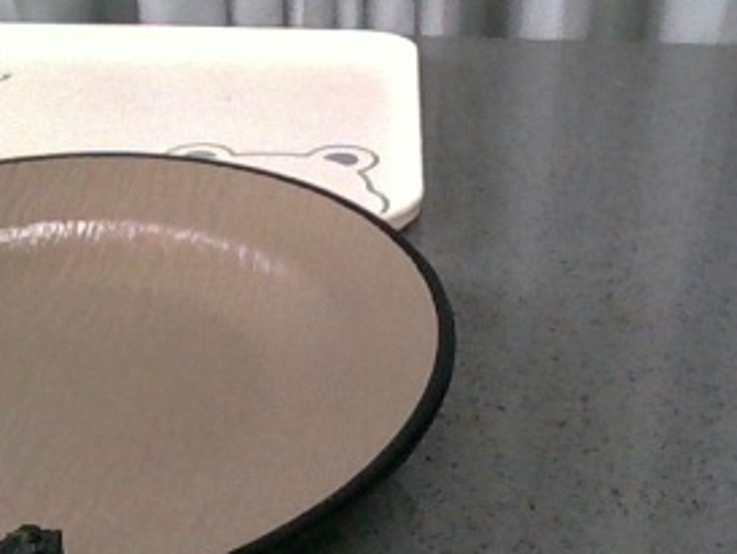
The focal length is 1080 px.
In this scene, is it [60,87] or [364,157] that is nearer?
[364,157]

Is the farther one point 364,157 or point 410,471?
point 364,157

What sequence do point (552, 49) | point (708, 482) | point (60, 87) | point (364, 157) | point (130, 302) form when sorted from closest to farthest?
point (708, 482) → point (130, 302) → point (364, 157) → point (60, 87) → point (552, 49)

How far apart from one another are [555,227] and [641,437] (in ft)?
0.49

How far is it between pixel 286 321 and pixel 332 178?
17.7cm

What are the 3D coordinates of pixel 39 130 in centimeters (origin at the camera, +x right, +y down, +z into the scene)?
(-16.9, -7.5, 55.5)

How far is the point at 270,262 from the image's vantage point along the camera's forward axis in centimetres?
34.6

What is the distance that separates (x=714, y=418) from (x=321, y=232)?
0.453 feet

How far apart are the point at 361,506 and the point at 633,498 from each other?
0.253 ft

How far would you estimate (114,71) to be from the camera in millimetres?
640

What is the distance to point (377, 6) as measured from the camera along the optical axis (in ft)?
2.35

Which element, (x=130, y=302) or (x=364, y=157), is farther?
(x=364, y=157)

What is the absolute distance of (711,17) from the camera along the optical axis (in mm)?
716

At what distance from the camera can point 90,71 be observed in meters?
0.64

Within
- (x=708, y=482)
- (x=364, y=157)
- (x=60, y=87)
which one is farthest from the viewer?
(x=60, y=87)

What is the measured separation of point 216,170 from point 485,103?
26.6 cm

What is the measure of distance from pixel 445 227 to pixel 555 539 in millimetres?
197

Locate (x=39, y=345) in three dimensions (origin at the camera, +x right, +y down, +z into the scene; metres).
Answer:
(-0.102, 0.021, 0.332)

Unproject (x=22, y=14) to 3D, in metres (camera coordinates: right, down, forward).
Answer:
(-0.227, -0.172, 0.714)

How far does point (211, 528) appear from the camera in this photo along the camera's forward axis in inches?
8.83

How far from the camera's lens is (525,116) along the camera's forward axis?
58.6 centimetres

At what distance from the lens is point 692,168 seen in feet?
1.71

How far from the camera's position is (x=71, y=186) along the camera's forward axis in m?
0.37
